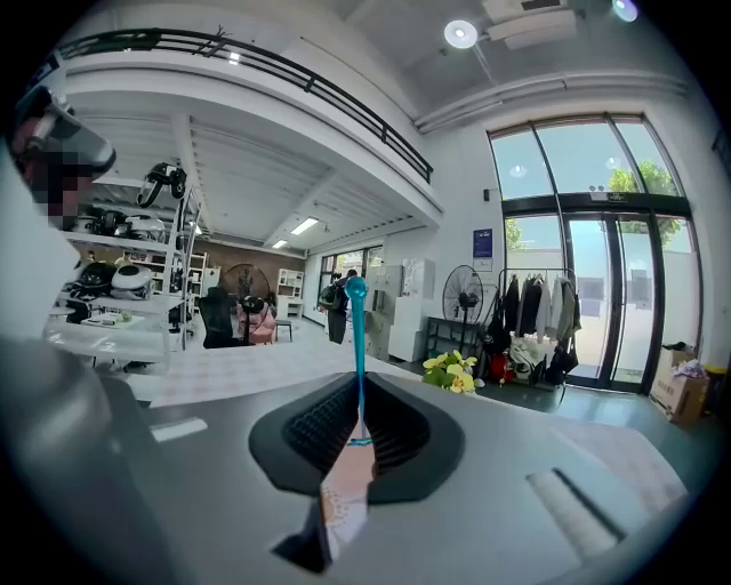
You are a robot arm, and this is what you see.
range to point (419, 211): 96.5 inches
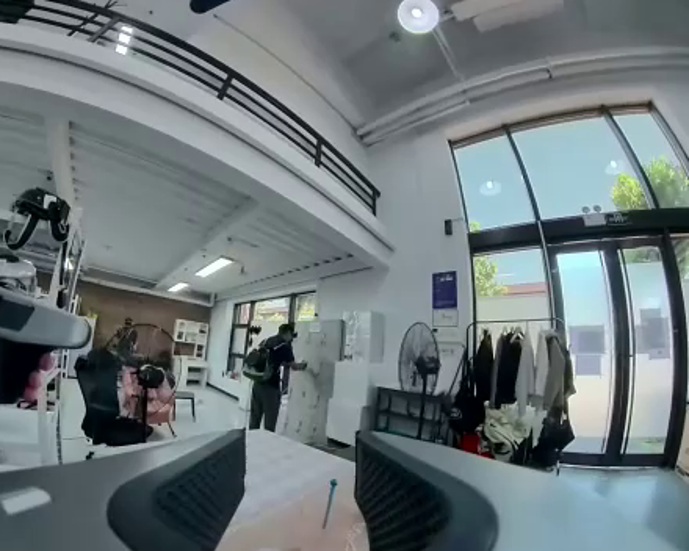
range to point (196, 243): 128.1 inches
